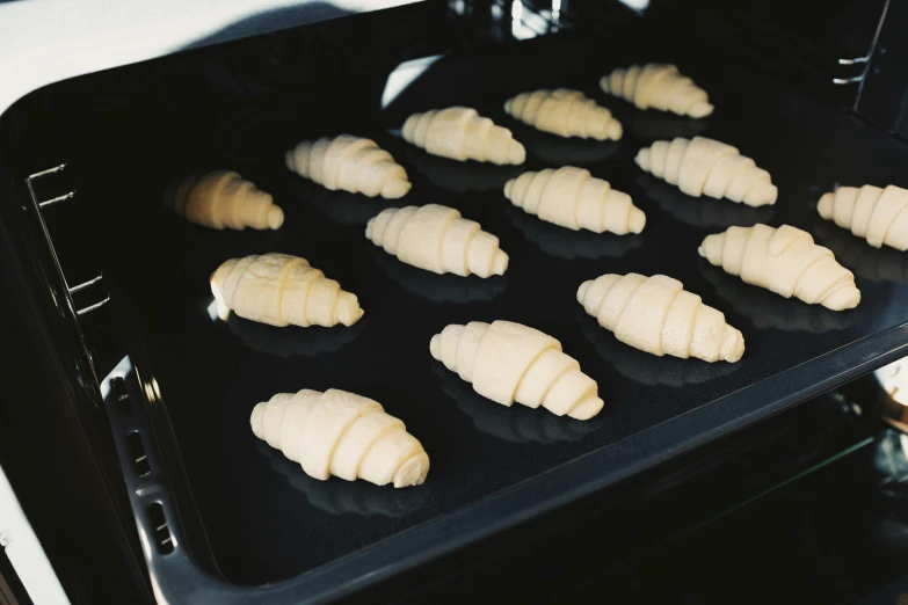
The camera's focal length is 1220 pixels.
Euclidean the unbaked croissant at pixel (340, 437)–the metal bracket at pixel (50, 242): 235 millimetres.
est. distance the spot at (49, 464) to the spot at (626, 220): 451 millimetres.
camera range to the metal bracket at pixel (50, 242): 781 millimetres.
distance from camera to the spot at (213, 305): 849 millimetres.
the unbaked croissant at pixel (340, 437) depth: 712 millimetres.
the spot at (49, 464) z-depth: 640 millimetres.
